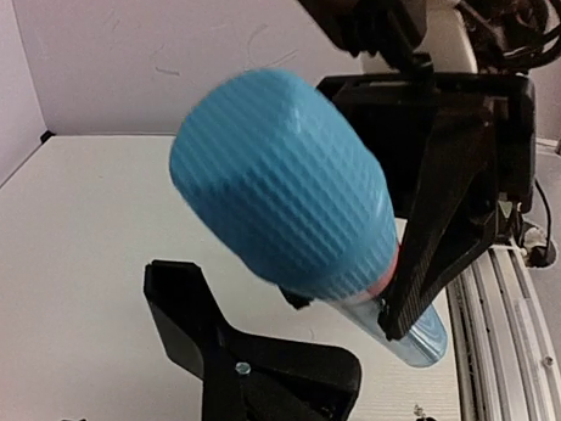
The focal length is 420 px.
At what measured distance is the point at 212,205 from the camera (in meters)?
0.08

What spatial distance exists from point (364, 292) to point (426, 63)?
9.8cm

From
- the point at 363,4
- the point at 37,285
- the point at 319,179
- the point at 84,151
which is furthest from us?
the point at 84,151

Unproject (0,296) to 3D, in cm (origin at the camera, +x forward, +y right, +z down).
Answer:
(42.7, -34.8, 10.4)

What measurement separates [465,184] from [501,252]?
1.338 feet

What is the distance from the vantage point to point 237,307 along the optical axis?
1.398ft

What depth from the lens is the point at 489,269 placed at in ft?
1.48

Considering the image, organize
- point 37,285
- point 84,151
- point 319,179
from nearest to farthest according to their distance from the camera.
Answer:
point 319,179, point 37,285, point 84,151

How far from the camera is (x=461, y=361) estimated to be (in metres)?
0.37

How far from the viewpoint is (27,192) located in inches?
23.58

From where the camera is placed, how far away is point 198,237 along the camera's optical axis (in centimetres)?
51.1

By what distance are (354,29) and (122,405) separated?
0.36 meters

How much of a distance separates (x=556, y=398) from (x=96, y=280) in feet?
1.70

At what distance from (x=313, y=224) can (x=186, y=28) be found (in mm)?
661

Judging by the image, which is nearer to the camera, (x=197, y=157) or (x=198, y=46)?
(x=197, y=157)

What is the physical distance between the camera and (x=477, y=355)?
36.8cm

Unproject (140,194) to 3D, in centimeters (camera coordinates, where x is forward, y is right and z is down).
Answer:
(58.5, -20.5, -2.5)

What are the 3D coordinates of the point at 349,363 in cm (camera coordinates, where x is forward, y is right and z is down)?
(10.9, 2.0, 4.2)

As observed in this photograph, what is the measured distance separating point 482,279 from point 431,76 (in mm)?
353

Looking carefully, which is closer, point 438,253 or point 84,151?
point 438,253

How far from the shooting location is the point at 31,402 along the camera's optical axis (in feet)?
1.06

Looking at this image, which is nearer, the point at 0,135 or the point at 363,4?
the point at 363,4

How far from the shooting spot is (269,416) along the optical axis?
0.10 m
